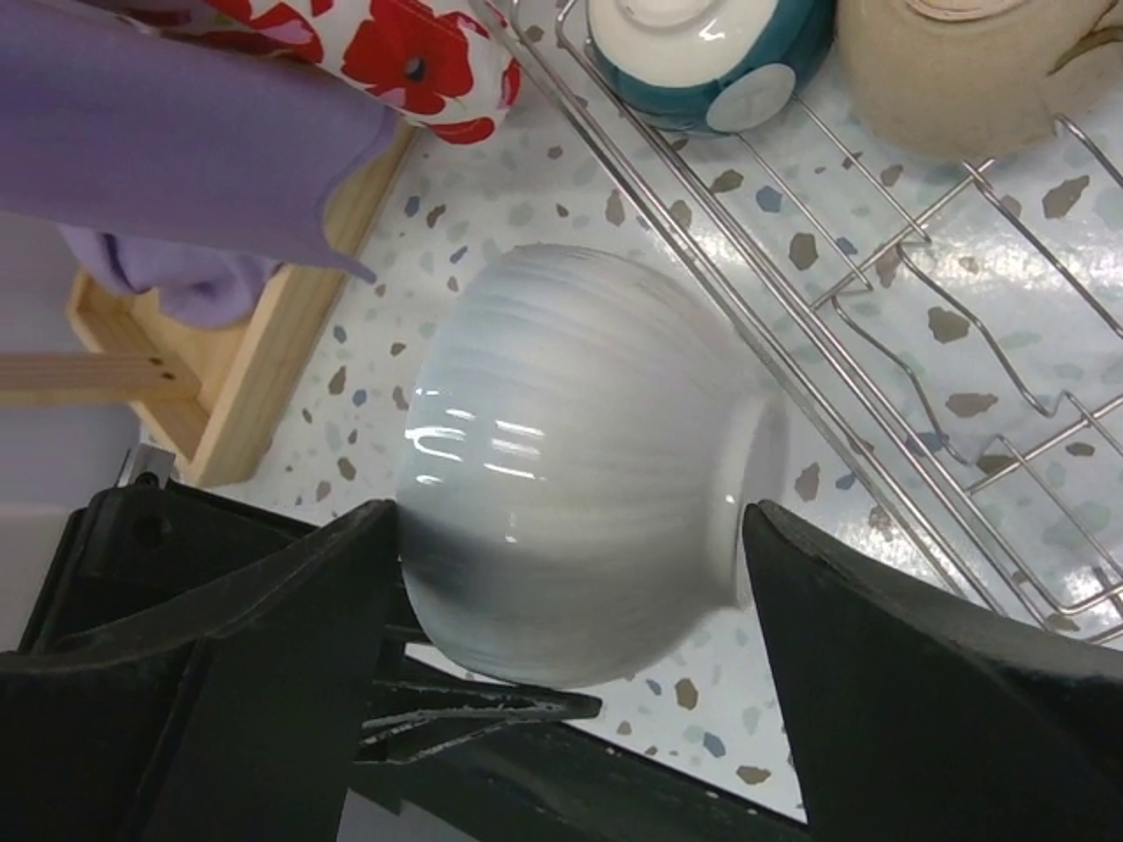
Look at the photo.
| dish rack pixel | <886, 342> |
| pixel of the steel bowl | no steel bowl in view |
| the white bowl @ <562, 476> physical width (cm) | 7.1 |
